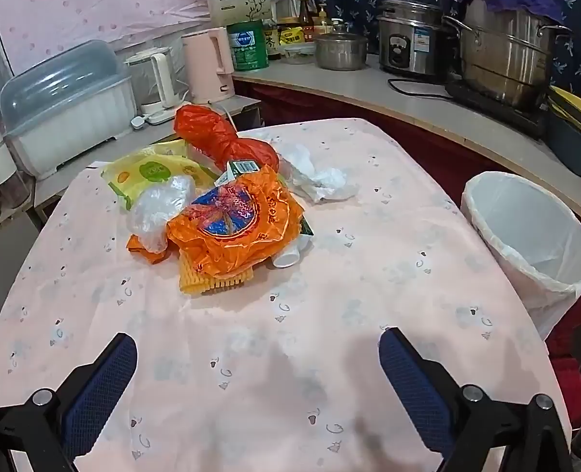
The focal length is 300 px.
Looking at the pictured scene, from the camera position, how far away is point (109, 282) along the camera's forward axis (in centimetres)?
30.8

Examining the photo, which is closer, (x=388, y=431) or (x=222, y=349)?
(x=388, y=431)

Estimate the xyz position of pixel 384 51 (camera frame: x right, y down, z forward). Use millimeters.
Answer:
(311, -573, 770)

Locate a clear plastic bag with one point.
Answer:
(158, 207)

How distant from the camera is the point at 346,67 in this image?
0.834 m

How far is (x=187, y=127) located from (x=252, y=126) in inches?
20.90

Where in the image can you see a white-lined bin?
(530,241)

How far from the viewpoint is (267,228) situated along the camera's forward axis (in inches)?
10.29

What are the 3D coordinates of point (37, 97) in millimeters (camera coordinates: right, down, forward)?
(-648, -379, 503)

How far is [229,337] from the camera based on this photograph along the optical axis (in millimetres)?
254

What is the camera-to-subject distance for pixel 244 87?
2.982ft

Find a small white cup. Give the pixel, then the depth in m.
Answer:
(289, 258), 0.293 m

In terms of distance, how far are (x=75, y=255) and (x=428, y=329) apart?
0.457m

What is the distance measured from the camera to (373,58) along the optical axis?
3.323 ft

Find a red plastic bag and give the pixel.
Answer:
(226,135)

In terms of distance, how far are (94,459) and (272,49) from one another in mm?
1269

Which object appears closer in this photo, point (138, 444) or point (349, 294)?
point (138, 444)

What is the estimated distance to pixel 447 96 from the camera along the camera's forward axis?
2.135ft

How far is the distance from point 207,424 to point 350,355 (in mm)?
131

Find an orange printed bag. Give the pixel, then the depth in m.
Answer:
(235,227), 0.269 m

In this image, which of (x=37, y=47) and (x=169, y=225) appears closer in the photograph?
(x=169, y=225)

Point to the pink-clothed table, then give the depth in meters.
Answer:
(255, 391), 0.216 meters

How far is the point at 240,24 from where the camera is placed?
80.2cm
